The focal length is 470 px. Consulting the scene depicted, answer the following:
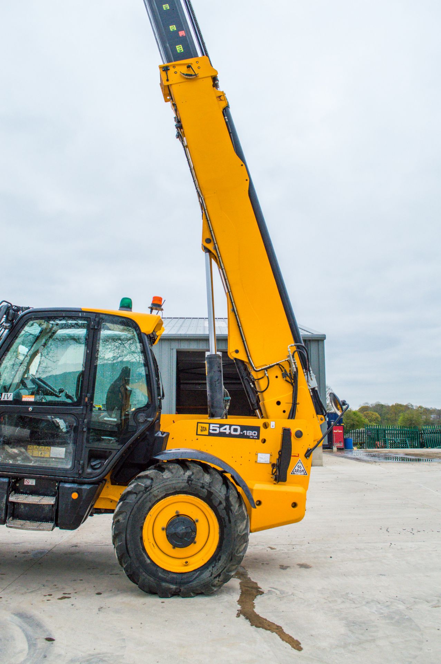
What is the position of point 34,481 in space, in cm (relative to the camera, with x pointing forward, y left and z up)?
(377, 148, -119)

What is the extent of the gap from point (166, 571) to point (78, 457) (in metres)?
1.10

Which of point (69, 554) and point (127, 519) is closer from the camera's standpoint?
point (127, 519)

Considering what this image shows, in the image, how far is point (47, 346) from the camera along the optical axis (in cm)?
400

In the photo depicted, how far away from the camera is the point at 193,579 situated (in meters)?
3.59

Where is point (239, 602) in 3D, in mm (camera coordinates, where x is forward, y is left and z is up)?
(3463, -136, -1975)

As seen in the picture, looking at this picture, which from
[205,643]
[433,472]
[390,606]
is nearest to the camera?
[205,643]

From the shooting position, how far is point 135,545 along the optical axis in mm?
3584

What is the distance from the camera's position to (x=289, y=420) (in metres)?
4.28

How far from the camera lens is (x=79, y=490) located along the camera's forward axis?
372 centimetres

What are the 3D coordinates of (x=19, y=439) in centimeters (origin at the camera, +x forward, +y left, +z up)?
(383, 163, -87)

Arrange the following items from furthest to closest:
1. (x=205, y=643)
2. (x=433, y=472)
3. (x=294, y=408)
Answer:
(x=433, y=472), (x=294, y=408), (x=205, y=643)

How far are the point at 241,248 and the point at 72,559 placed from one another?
342 cm

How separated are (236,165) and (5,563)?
14.1ft

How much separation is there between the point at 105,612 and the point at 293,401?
2.26 m

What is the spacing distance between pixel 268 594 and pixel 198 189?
3585mm

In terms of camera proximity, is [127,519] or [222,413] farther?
[222,413]

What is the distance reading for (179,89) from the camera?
4.52 metres

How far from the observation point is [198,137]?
4520mm

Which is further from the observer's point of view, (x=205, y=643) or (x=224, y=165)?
(x=224, y=165)

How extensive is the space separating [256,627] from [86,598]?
133cm

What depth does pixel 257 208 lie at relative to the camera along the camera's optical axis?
4570mm

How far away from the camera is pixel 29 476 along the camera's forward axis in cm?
375
